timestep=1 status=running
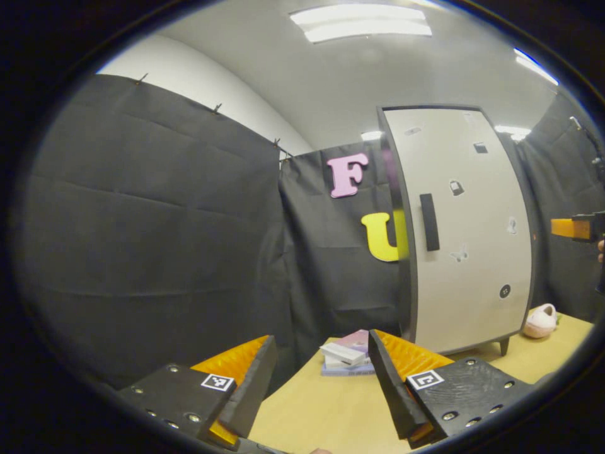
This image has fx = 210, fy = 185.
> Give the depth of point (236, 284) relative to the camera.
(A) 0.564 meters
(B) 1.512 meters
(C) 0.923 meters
(C) 0.923 meters
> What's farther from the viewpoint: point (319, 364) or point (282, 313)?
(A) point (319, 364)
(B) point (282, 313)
(B) point (282, 313)
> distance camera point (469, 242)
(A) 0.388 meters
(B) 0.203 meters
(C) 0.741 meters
(A) 0.388 meters
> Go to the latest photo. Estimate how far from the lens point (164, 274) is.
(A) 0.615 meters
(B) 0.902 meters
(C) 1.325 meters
(A) 0.615 meters
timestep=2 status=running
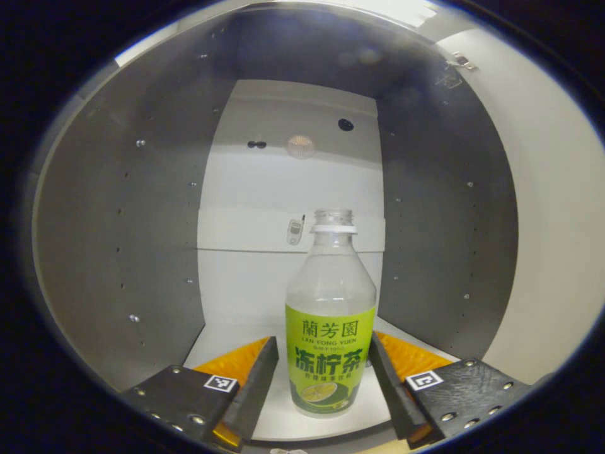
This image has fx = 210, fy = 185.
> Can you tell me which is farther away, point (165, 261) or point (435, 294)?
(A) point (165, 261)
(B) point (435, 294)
(B) point (435, 294)
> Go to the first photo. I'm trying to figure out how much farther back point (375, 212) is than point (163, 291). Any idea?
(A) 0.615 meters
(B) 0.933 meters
(A) 0.615 meters
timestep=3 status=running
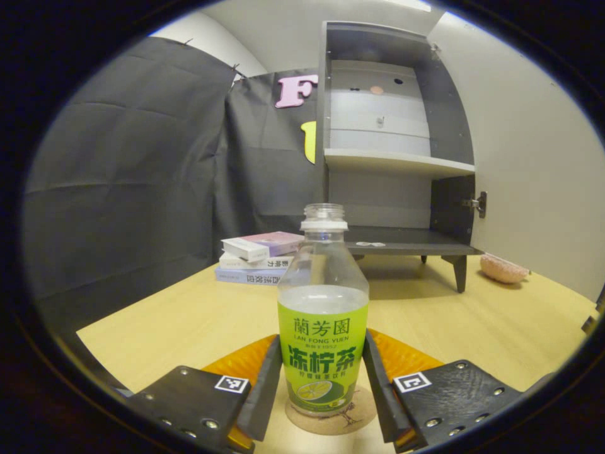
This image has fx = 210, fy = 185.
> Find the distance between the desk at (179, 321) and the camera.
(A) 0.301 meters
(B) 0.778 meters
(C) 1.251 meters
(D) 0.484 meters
(A) 0.301 meters
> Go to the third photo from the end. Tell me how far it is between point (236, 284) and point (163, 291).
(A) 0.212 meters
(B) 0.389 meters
(B) 0.389 meters
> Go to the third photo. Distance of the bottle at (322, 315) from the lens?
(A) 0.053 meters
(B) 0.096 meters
(B) 0.096 meters
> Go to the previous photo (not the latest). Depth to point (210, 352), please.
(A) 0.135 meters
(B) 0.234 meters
(B) 0.234 meters
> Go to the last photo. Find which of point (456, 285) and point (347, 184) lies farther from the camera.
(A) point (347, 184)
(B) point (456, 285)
(A) point (347, 184)
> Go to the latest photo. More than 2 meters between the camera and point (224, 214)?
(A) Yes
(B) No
(B) No
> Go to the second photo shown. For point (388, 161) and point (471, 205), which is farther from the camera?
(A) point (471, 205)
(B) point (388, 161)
(B) point (388, 161)
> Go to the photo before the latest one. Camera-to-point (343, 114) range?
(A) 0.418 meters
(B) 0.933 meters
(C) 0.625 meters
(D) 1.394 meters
(A) 0.418 meters
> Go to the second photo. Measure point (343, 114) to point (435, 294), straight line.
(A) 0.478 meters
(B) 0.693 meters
(A) 0.478 meters
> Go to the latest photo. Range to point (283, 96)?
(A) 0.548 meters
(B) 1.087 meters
(B) 1.087 meters
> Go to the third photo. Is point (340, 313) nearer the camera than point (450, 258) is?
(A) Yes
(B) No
(A) Yes
